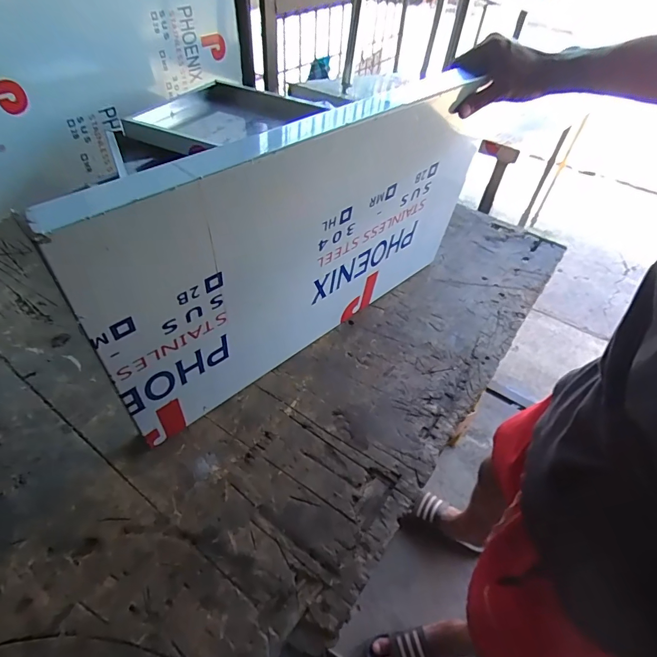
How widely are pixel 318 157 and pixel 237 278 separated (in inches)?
5.36

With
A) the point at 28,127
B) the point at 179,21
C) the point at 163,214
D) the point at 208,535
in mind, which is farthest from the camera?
the point at 179,21

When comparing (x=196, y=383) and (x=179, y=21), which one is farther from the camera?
(x=179, y=21)

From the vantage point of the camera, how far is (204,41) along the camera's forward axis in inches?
47.57

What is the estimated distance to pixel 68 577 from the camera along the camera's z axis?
40.6cm

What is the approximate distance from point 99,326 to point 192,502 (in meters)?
0.242

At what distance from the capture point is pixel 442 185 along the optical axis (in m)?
0.615

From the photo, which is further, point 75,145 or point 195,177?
point 75,145

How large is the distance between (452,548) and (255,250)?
113.9cm

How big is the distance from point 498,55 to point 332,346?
42.8cm

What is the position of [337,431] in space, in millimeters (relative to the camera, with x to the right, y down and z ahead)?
(12, 133, 537)

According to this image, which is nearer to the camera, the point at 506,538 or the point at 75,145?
the point at 506,538

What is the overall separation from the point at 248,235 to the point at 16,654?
42.2cm

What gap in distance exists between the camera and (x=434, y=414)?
0.559 m

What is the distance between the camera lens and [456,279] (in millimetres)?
756

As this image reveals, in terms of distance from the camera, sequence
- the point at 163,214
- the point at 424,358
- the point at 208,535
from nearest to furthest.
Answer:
the point at 163,214 → the point at 208,535 → the point at 424,358

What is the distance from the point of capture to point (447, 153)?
1.842 ft

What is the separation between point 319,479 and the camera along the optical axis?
0.491 m

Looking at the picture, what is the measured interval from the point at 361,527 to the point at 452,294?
42.8cm

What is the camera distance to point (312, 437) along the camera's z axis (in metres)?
0.529

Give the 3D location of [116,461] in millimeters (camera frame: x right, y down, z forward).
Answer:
(-256, 160, 498)

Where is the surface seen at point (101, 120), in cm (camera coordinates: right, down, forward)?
(-58.3, -53.4, 106.1)

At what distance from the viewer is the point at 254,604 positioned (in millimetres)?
399
